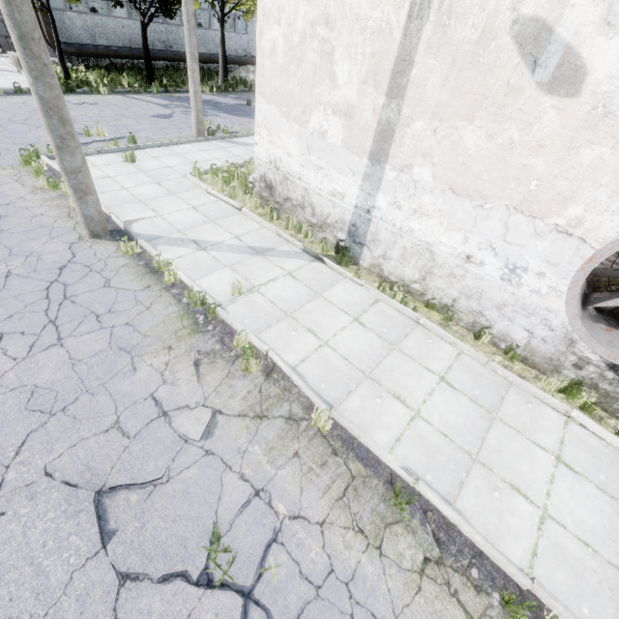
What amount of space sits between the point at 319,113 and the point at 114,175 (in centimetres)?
709

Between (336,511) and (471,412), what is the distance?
9.48ft

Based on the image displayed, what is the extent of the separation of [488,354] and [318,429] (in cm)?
403

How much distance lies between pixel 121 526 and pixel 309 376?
3087 mm

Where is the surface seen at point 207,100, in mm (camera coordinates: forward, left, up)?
(19203, 6331, 12992)

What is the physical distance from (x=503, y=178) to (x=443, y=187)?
0.99m

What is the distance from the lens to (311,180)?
7.87m

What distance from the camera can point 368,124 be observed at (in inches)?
247

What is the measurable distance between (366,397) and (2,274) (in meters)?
7.35

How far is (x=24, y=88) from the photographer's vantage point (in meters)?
15.5

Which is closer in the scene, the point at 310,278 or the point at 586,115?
the point at 586,115

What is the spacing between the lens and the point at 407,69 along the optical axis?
17.7 ft

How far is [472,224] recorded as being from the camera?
5.80 meters

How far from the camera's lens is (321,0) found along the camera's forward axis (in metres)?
5.85

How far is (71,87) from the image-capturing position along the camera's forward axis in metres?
15.9

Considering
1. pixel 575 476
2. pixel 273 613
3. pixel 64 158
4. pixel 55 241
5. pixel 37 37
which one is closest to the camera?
pixel 273 613

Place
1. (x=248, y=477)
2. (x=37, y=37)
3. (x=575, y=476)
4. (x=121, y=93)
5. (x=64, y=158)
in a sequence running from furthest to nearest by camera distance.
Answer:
(x=121, y=93) > (x=64, y=158) > (x=37, y=37) > (x=575, y=476) > (x=248, y=477)

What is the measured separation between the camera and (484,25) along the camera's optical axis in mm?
4520

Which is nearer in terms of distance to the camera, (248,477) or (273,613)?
(273,613)

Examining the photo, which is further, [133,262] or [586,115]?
[133,262]

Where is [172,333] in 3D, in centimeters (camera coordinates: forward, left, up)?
(560, 248, -43)

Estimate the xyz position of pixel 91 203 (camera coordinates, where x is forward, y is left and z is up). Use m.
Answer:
(6.82, 4.80, 2.33)

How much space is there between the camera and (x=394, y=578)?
11.5 feet
